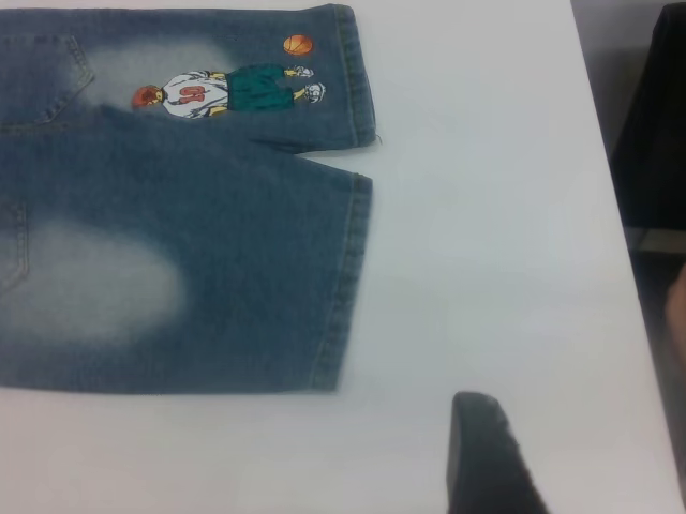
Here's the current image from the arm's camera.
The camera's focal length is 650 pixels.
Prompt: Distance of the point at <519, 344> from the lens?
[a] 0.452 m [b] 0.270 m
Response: a

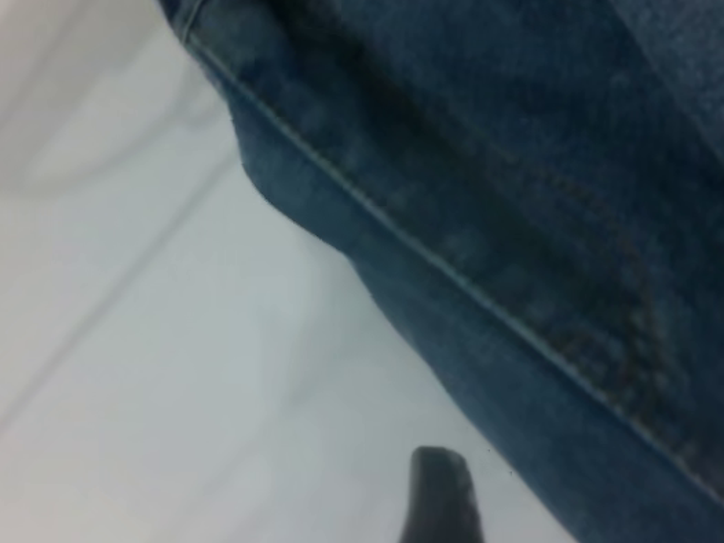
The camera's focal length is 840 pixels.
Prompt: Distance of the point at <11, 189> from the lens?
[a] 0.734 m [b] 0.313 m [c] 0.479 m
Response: b

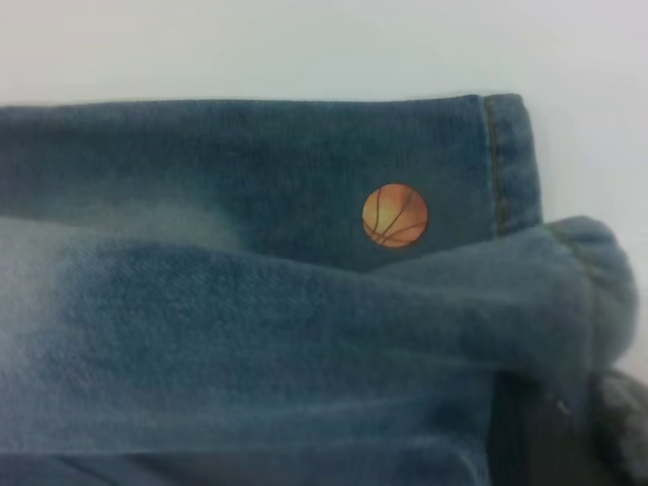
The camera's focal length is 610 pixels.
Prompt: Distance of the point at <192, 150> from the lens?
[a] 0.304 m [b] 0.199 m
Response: a

